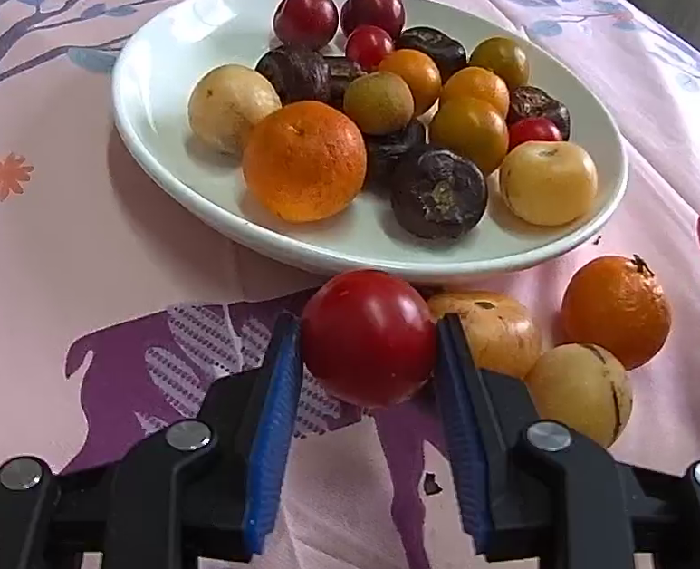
Between the point at (139, 207) and the point at (201, 424), the one closer to the camera is the point at (201, 424).
From the point at (201, 424) to the point at (114, 37) it is 13 inches.
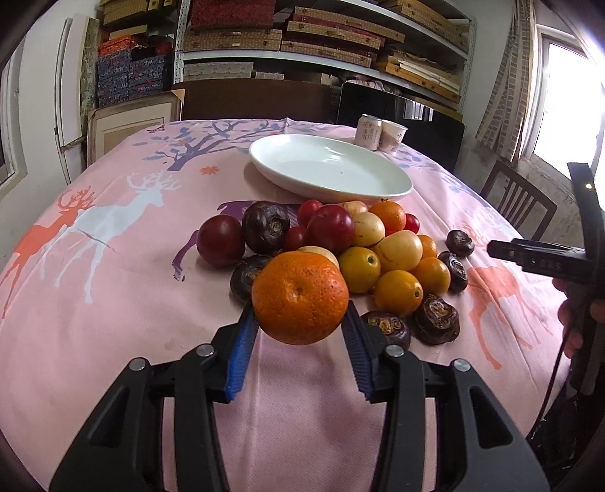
Between the point at (395, 295) and the point at (396, 358), the one closer to the camera is the point at (396, 358).
From the point at (391, 304) to the point at (258, 439) it is 5 inches.
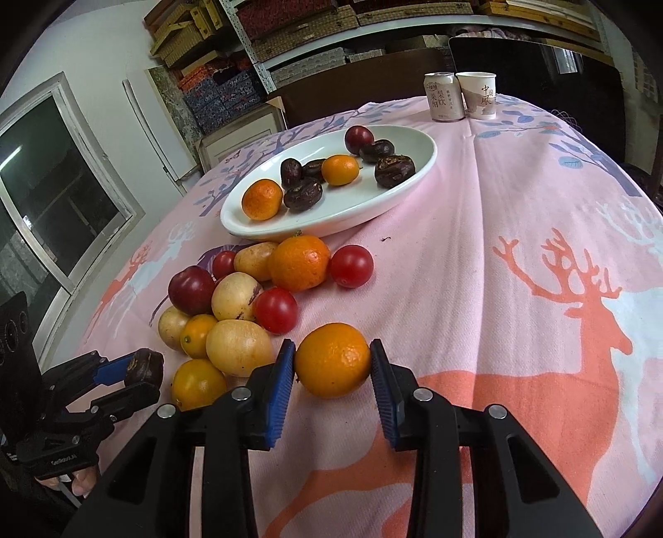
Between the point at (149, 291) and the point at (179, 130), the one closer to the camera is the point at (149, 291).
From the point at (259, 400) to the point at (179, 130) it is 70 inches.
